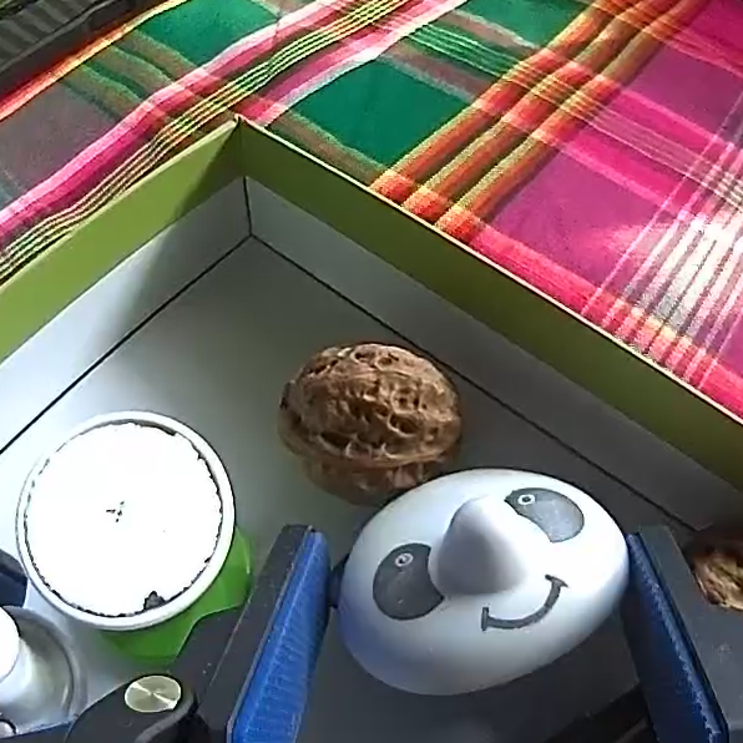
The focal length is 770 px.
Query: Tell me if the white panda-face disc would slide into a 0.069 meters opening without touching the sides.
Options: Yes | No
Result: Yes
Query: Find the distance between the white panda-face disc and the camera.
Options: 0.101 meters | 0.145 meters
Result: 0.101 meters
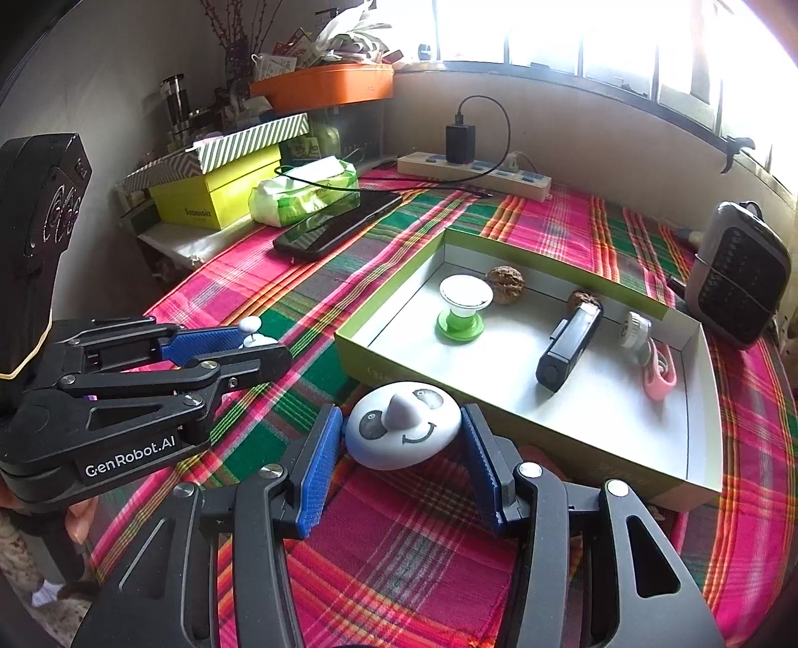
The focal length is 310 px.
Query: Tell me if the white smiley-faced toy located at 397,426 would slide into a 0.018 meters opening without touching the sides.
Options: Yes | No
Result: No
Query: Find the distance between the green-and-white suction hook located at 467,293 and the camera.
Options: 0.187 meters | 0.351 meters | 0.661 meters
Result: 0.187 meters
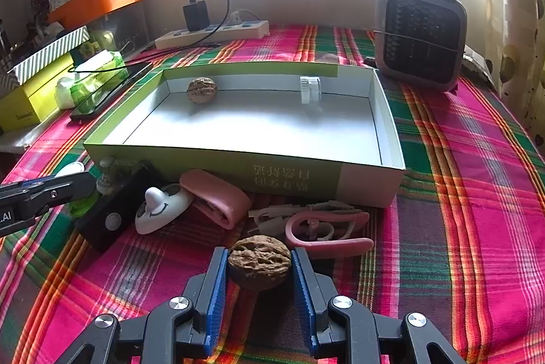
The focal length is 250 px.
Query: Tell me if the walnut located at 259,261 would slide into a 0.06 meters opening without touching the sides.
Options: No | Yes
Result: Yes
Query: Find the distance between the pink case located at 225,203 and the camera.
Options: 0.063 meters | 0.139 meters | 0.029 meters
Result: 0.139 meters
